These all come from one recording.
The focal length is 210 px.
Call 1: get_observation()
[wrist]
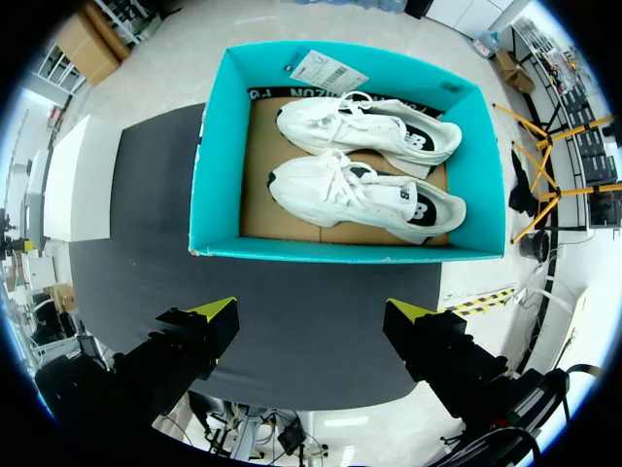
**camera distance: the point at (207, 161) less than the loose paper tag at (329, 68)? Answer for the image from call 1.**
Yes

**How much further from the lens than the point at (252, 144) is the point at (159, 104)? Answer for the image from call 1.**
46.7 centimetres

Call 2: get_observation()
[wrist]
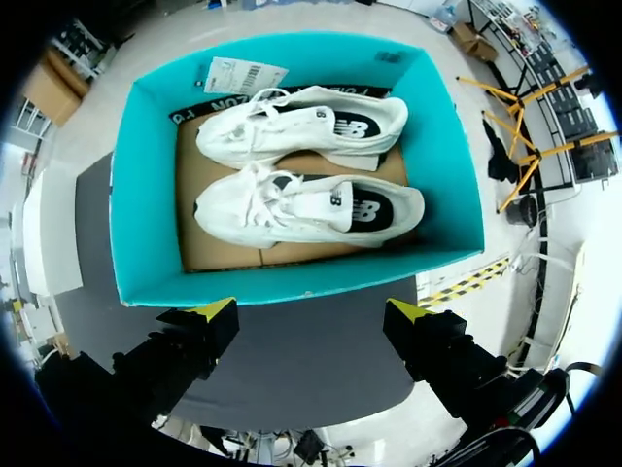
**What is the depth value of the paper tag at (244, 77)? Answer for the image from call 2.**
22.1 centimetres

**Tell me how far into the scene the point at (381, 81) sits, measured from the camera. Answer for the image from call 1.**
26.0 centimetres

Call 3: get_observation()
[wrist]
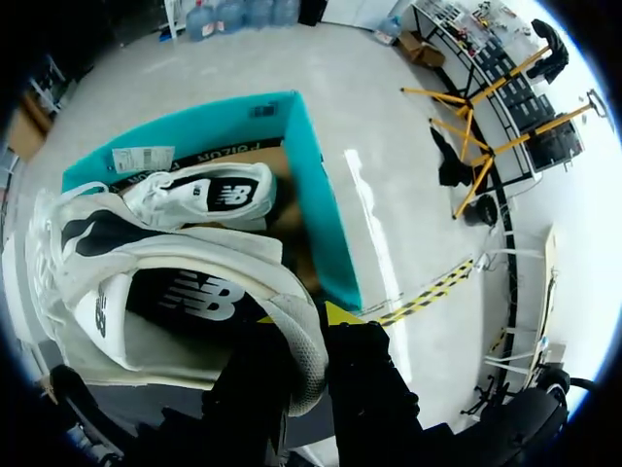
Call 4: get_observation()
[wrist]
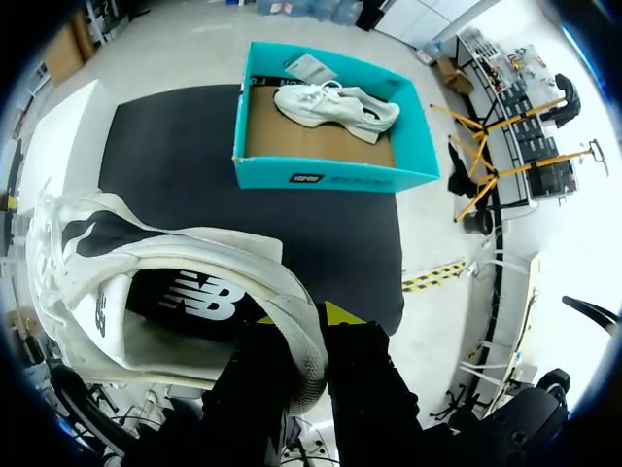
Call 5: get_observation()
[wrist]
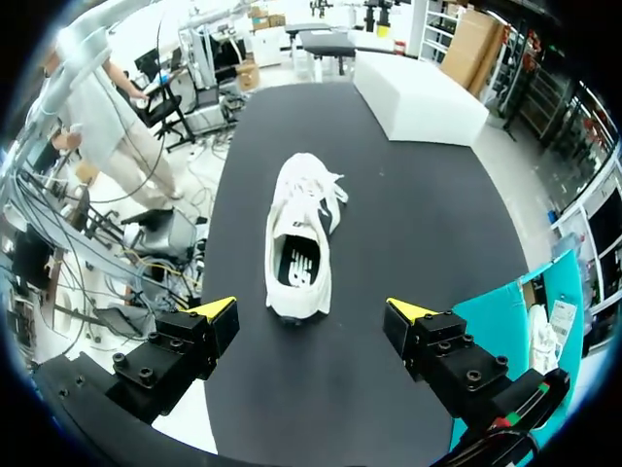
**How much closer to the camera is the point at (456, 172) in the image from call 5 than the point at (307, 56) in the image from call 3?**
96.0 centimetres

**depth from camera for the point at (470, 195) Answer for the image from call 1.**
26.8 centimetres

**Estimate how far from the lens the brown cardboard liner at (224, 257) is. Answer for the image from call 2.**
29.3 centimetres

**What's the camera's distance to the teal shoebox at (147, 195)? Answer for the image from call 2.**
20.7 centimetres

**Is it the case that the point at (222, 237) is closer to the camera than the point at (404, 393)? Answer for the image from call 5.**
No

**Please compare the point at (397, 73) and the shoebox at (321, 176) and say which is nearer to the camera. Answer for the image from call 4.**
The shoebox at (321, 176)

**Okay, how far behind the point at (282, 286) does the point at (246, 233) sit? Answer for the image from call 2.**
4.7 centimetres

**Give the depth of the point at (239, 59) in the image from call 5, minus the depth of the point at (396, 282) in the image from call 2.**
238.7 centimetres

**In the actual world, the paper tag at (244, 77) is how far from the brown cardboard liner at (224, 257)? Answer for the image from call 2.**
26.9 centimetres

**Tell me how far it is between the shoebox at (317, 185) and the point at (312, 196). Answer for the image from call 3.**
2.8 centimetres

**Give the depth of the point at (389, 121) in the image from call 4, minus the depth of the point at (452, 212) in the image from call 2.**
19.3 centimetres

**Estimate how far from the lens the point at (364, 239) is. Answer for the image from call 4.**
48.3 centimetres

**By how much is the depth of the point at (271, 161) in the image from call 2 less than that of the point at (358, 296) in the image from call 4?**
18.4 centimetres

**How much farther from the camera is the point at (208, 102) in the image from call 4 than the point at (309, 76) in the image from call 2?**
14.7 centimetres

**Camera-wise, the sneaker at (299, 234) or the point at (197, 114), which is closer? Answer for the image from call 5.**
The sneaker at (299, 234)

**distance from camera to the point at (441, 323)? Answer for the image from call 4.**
155.4 centimetres

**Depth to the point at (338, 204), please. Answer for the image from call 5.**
36.8 centimetres

